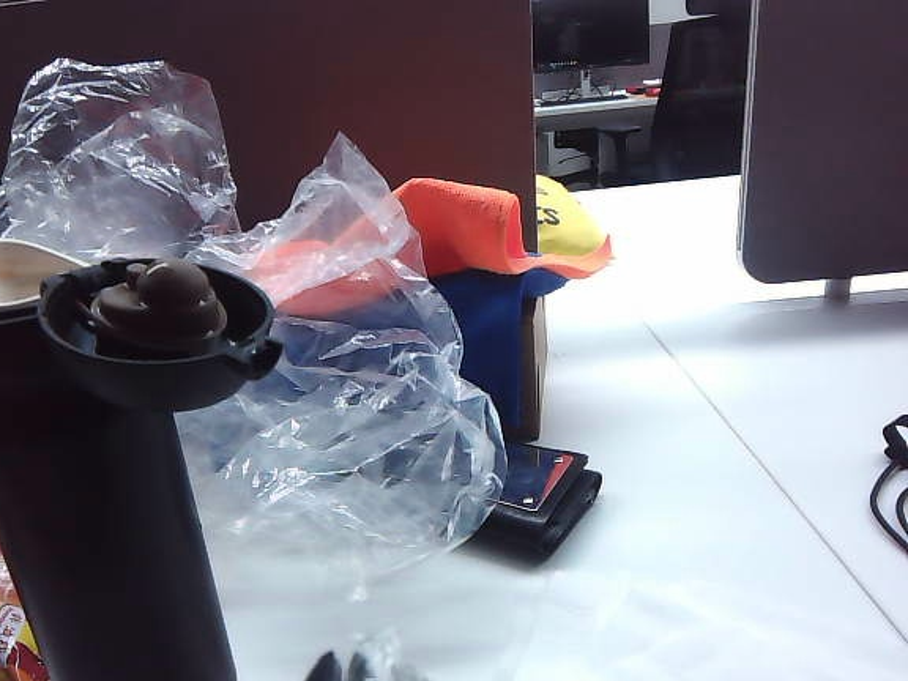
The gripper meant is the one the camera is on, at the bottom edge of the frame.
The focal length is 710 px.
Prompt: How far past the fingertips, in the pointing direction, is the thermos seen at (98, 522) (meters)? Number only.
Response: 0.108

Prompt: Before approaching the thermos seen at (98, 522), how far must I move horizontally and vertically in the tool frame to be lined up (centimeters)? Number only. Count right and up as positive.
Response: (-9.4, -7.8)

